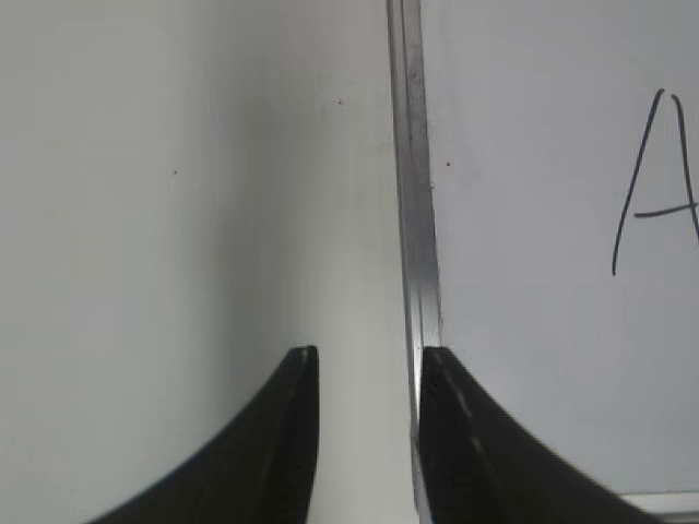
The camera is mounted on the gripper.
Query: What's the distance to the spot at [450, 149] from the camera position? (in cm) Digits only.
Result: 32.0
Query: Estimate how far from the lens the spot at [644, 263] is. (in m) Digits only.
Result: 0.307
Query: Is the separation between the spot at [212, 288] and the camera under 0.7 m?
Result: yes
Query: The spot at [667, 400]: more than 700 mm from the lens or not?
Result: no
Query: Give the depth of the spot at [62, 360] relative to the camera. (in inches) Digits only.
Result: 13.0
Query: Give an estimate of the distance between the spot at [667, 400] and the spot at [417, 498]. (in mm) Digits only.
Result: 150
